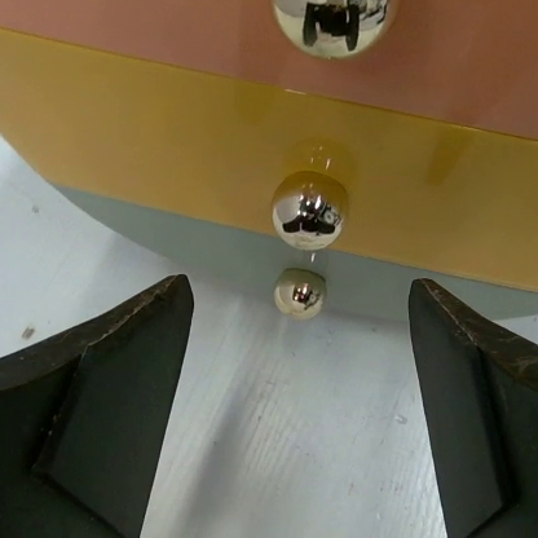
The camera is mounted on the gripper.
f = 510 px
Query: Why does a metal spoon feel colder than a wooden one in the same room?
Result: Metal conducts heat away from your hand faster than wood does.
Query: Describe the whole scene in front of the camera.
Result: Colored panels in pinkish red, yellow and pale gray, which look like drawer fronts, fill the upper part of the view, with shiny round metallic knobs lined up down the middle. Below them is a whitish surface with some marks and specks. Two dark gripper fingers reach in from the lower left and right.
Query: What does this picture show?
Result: It shows a gripper's two dark fingers facing a set of colored panels with shiny round knobs, above a whitish surface.
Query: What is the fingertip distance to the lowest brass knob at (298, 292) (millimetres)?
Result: 63
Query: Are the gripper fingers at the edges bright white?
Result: No, the gripper fingers are dark, close to black.
